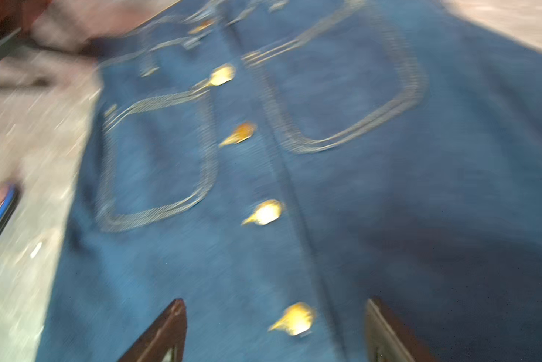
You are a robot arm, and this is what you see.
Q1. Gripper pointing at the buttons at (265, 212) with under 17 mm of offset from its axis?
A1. no

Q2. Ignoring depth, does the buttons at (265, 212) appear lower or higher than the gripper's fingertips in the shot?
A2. In the shot, the buttons at (265, 212) appears higher than the gripper's fingertips.

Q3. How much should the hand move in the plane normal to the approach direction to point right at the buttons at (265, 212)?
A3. Move 0.2 cm to the left and 2.7 cm down.

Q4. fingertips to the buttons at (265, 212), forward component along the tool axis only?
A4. It's 10.0 cm.

